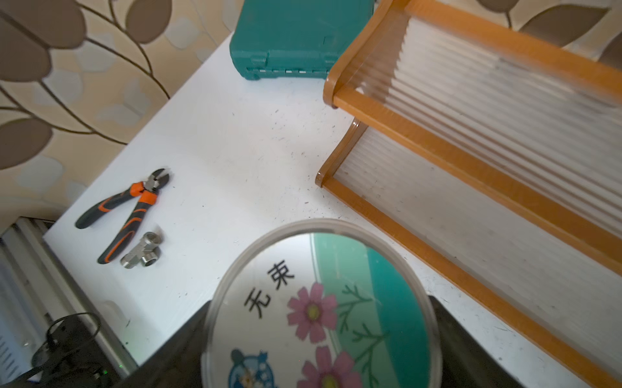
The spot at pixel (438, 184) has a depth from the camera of 12.9 in.
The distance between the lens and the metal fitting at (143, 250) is 13.0 in.
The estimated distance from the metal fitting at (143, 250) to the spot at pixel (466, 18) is 19.3 in.
